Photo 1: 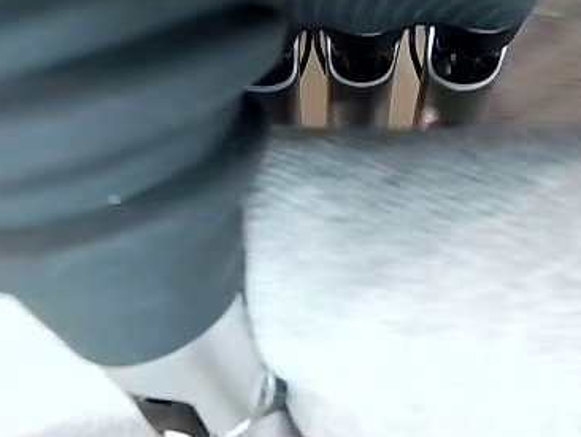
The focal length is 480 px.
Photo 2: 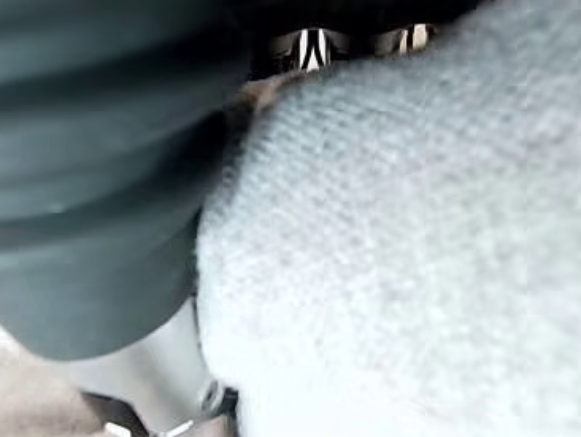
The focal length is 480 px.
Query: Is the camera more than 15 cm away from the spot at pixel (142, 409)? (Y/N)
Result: N
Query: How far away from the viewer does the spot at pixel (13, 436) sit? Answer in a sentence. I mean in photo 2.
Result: The distance between the lens and the spot at pixel (13, 436) is 9.7 cm.
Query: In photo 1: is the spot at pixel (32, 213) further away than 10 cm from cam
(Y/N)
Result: N
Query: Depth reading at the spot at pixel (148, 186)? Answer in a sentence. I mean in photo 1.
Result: The z-distance from the camera to the spot at pixel (148, 186) is 6.5 cm.
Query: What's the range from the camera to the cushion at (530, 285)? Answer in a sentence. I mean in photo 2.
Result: The cushion at (530, 285) is at a depth of 5.2 cm.
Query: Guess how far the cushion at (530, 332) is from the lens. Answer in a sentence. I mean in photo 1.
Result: Measured from the camera, the cushion at (530, 332) is 9.0 cm away.
